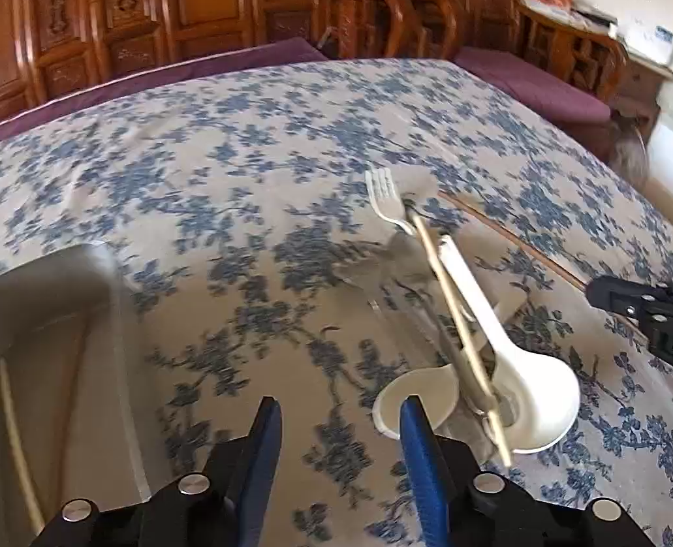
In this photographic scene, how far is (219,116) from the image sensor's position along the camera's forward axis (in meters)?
0.451

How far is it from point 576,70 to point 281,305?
1419 millimetres

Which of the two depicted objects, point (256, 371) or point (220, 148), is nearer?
point (256, 371)

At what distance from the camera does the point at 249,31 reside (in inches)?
41.68

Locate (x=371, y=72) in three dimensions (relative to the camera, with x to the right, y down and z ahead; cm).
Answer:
(5.4, -32.8, 59.2)

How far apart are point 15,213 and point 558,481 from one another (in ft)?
1.688

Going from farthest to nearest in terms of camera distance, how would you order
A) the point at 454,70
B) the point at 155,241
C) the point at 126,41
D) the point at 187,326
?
the point at 126,41
the point at 454,70
the point at 155,241
the point at 187,326

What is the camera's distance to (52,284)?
0.210 meters

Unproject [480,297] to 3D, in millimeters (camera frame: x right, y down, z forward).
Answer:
(86, 13, 228)

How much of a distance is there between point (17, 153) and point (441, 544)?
0.633 metres

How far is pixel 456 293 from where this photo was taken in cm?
24.6

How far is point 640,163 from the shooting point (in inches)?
53.64

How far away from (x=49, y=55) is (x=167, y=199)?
108.4cm

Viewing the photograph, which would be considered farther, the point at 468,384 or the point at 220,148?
the point at 220,148

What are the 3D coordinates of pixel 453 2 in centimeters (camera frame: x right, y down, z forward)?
(24.5, -59.0, 69.7)

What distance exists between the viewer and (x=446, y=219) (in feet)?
1.049

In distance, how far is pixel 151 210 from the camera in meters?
0.315

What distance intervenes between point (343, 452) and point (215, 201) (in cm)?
23.1

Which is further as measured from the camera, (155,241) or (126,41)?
(126,41)

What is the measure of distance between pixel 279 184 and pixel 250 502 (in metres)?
0.298

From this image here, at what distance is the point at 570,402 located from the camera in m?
0.168

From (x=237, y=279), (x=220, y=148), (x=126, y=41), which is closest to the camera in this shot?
(x=237, y=279)

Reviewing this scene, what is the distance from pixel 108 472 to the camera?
0.544 feet
